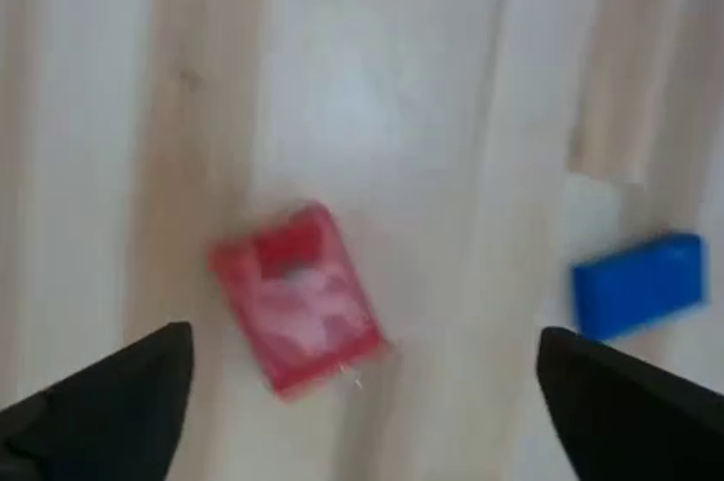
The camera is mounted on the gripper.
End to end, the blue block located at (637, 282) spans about 6.4 cm.
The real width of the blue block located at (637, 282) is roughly 3.5 cm.
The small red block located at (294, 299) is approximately 4.4 cm in width.
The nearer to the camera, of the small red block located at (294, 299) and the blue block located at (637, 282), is the small red block.
